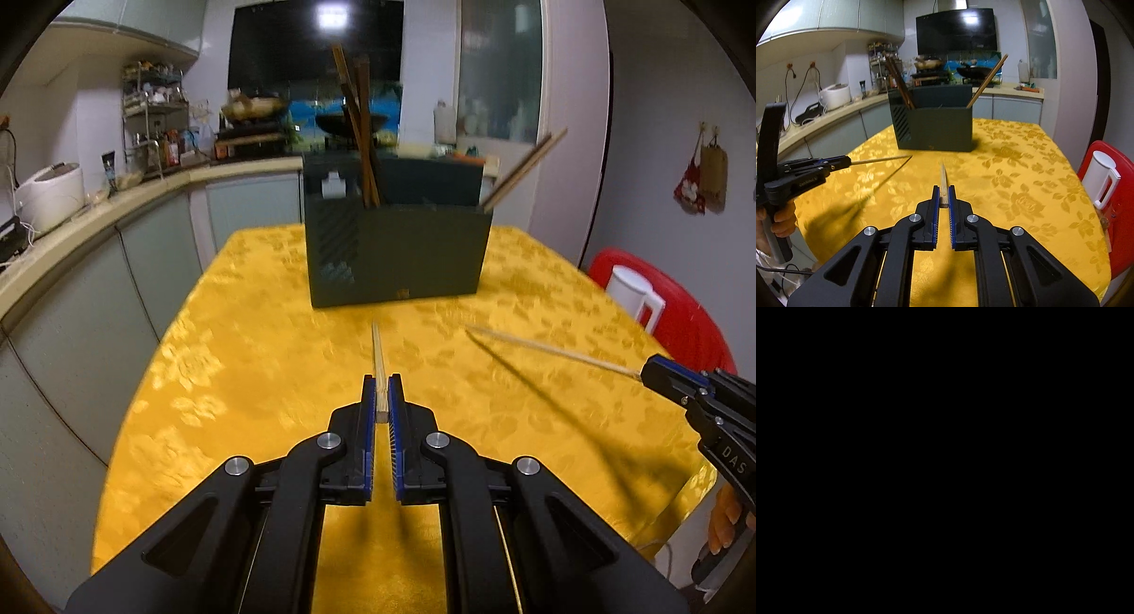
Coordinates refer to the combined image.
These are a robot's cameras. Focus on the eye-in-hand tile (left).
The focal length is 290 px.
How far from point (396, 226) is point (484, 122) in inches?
45.97

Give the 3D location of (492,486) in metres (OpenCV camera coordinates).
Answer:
(0.032, 0.047, 0.065)

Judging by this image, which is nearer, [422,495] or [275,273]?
[422,495]

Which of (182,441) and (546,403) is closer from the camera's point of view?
(182,441)

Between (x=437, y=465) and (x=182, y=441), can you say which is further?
(x=182, y=441)

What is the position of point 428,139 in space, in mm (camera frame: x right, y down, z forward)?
(280, -959, 1379)

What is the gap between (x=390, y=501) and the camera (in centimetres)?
15.5

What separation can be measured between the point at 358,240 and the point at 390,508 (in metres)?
0.24

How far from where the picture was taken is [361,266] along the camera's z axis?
1.002 feet

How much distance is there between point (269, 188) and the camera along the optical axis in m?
0.93

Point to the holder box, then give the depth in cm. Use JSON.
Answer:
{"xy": [397, 250], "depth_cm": 30.3}

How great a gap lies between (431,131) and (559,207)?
35.13 inches

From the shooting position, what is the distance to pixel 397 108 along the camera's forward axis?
4.130ft

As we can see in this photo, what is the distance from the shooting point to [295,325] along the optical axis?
11.74 inches

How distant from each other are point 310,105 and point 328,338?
4.776 ft

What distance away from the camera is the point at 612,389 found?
0.744ft

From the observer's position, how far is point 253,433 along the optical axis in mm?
190

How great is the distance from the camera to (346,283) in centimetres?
31.4
